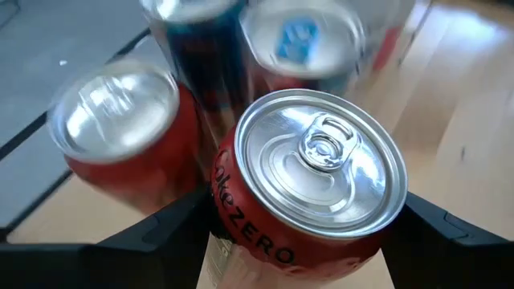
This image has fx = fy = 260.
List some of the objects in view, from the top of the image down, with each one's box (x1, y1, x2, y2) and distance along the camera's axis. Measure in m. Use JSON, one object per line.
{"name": "dark blue soda can", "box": [141, 0, 249, 144], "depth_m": 0.128}
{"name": "can with blue tab", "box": [240, 0, 365, 102], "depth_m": 0.109}

